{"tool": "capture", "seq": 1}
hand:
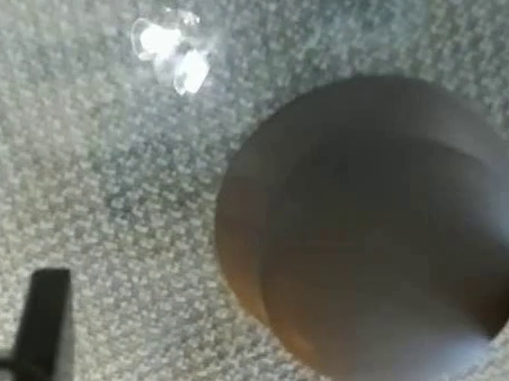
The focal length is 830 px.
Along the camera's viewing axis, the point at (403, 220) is 0.153 metres out.
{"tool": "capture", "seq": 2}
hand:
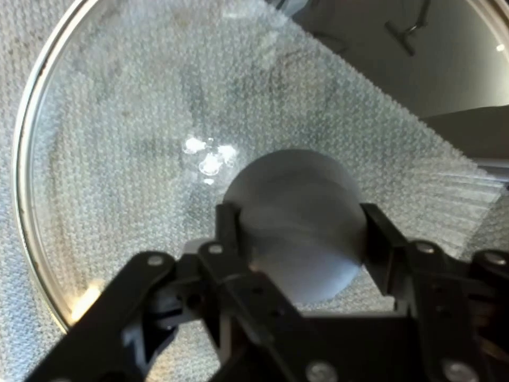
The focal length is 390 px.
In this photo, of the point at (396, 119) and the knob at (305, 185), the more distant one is the point at (396, 119).
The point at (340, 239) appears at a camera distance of 0.148 metres.
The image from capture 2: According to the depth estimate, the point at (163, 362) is 0.239 metres from the camera.
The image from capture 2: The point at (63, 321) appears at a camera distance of 0.202 metres.
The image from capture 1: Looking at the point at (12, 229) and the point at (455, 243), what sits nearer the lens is the point at (455, 243).
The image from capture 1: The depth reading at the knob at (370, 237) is 0.153 metres.
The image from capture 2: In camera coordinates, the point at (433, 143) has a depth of 0.206 metres.
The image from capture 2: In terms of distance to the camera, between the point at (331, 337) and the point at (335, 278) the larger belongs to the point at (335, 278).
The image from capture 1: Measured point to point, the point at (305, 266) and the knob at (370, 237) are 0.013 metres apart.
